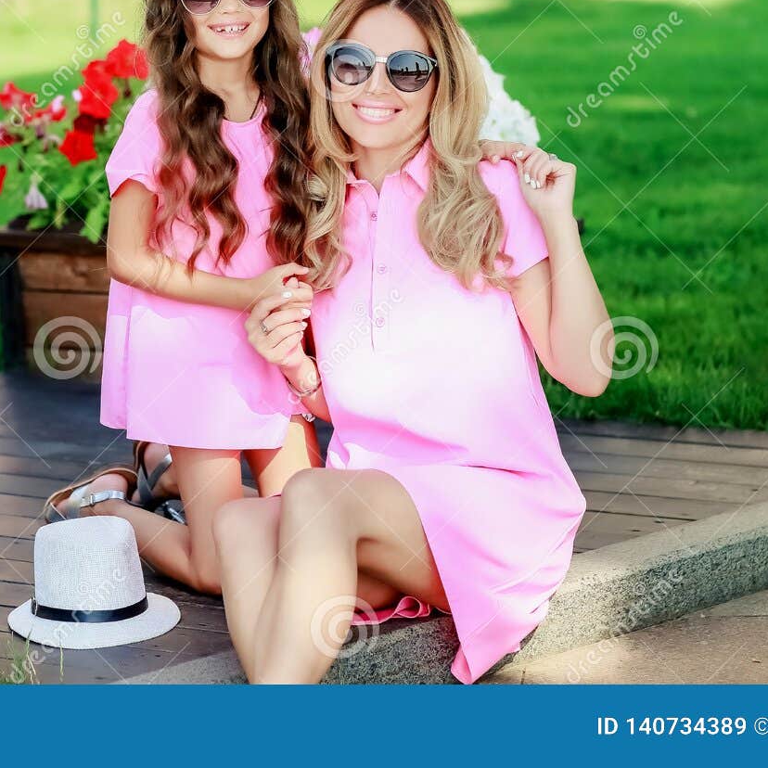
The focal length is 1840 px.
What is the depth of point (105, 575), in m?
3.535
